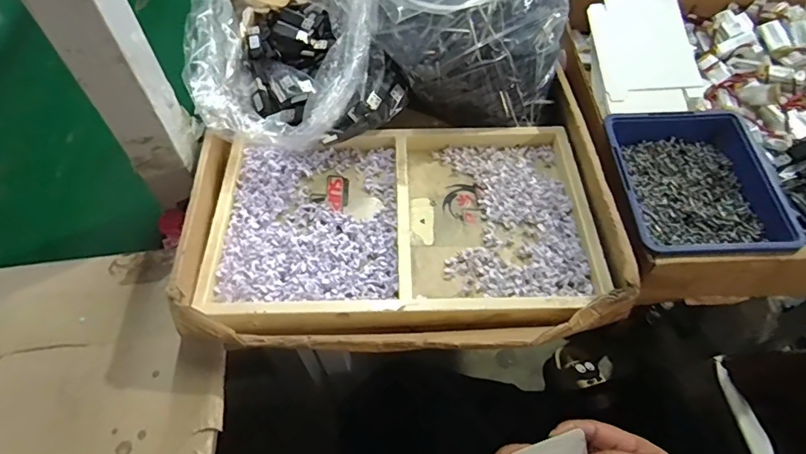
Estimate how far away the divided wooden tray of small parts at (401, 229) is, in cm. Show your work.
Opposite edges: (194, 287), (610, 273)
True size ~ 36.6 cm
Apparent size = sqrt((610 - 194)**2 + (287 - 273)**2) = 416 px
Focal length ~ 480 px
Depth = focal length * true size / apparent size = 480 * 36.6 / 416 = 42.2 cm
